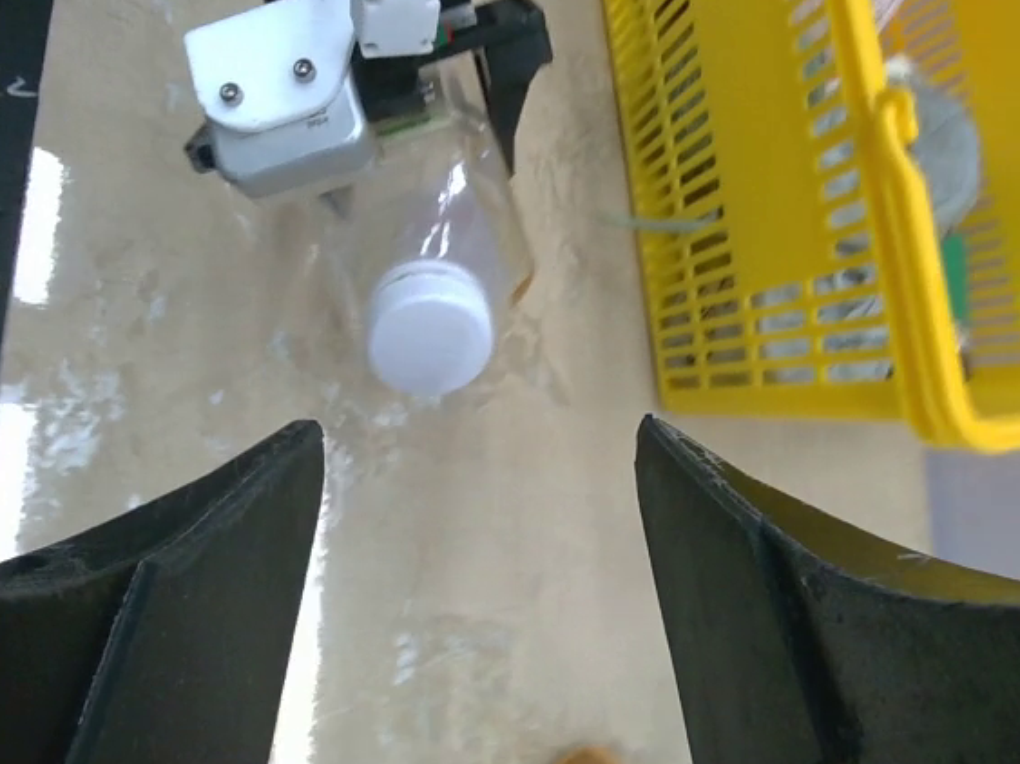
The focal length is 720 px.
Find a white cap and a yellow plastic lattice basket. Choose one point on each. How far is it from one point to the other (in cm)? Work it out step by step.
White cap: pixel (430, 319), depth ≈ 21.1 cm
Yellow plastic lattice basket: pixel (736, 2), depth ≈ 41.3 cm
Offset in the image plane ≈ 25.4 cm
Depth offset = 41.3 − 21.1 = 20.2 cm
Distance = √(offset in the image plane² + depth offset²) = √(25.4² + 20.2²) = 32.5 cm
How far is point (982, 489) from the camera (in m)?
0.598
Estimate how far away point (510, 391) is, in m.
0.482
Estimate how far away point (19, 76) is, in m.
0.397
